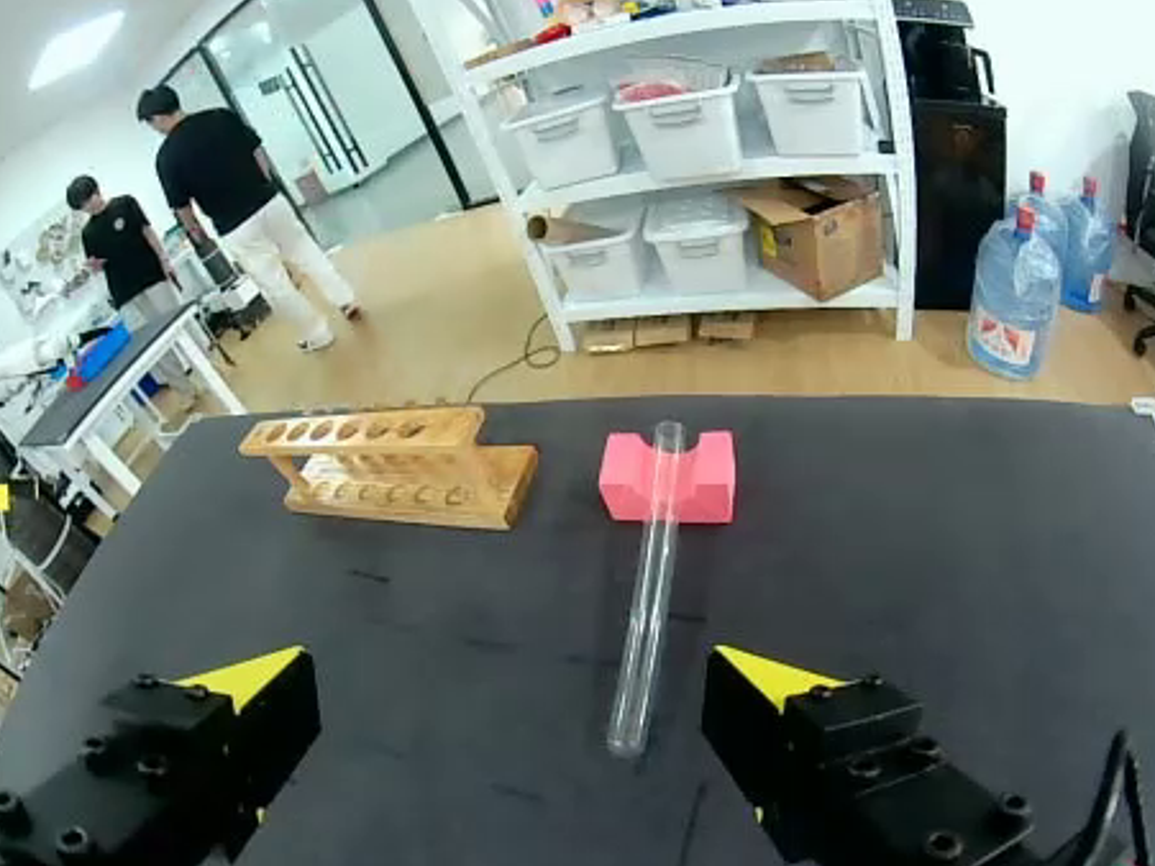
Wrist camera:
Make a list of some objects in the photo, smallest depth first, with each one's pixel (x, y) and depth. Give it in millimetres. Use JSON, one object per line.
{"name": "pink block", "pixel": [705, 493], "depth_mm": 302}
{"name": "wooden test tube rack", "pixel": [408, 465], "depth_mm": 422}
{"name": "white plastic bin", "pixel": [807, 114], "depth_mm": 958}
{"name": "white plastic bin", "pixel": [687, 134], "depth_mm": 1061}
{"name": "white metal shelf", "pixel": [761, 162], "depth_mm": 1101}
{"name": "cardboard box", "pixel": [823, 236], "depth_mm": 1174}
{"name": "white plastic bin", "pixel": [564, 139], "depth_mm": 1257}
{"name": "white plastic bin", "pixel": [697, 239], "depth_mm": 1364}
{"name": "white metal shelf", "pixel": [764, 293], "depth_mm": 1416}
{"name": "white plastic bin", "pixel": [615, 265], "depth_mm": 1550}
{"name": "cardboard box", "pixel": [713, 326], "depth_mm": 1590}
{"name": "cardboard box", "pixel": [672, 329], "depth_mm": 1670}

